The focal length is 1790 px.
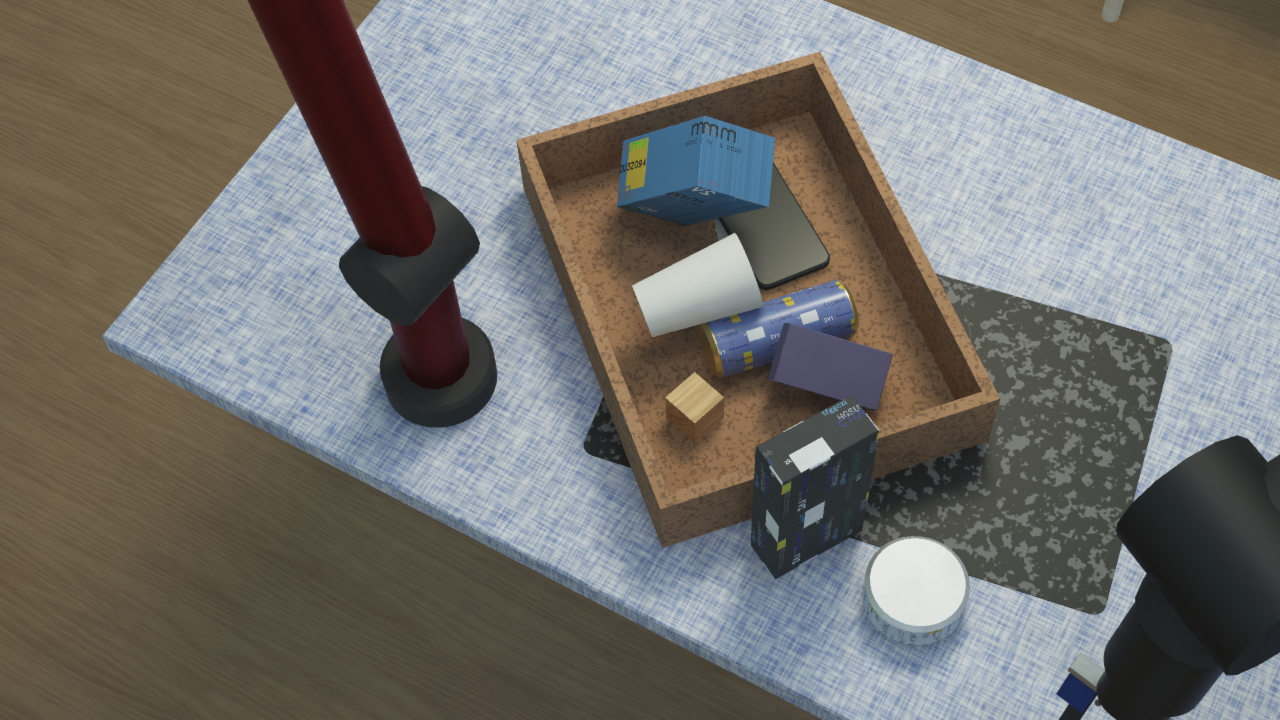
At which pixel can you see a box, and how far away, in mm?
(812,486), 1381 mm

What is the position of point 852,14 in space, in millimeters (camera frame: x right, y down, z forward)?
(215, -349, 1812)

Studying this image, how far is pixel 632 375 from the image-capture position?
1.600 m

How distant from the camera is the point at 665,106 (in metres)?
1.663

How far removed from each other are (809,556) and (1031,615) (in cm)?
18.8

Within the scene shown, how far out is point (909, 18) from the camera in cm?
290.5

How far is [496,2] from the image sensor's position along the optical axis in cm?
183.6

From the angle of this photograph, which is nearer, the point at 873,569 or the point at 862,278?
the point at 873,569

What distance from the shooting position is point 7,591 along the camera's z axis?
2438 millimetres

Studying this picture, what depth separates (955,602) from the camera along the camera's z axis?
144.5 centimetres

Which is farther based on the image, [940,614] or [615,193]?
[615,193]

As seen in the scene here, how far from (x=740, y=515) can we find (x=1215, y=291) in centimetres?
49.3

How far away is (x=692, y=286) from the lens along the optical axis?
1536 millimetres

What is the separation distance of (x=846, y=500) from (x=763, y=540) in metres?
0.078

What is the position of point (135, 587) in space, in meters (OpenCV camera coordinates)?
(-0.684, 0.309, 2.435)

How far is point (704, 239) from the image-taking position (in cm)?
167.3

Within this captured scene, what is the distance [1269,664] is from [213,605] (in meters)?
1.456

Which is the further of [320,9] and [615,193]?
[615,193]
